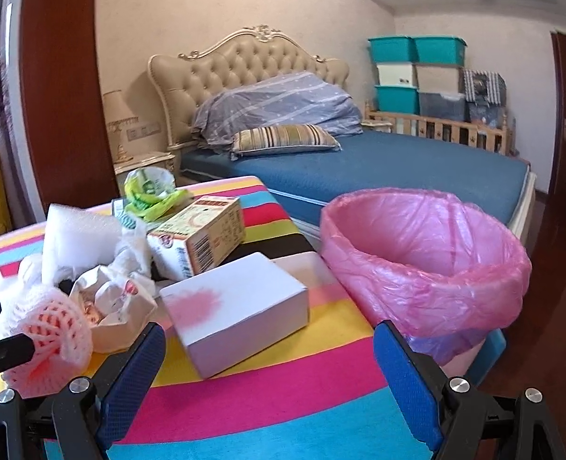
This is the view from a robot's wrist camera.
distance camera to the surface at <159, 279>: 10.6 inches
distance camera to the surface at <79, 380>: 2.5 inches
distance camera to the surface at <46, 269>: 7.6 inches
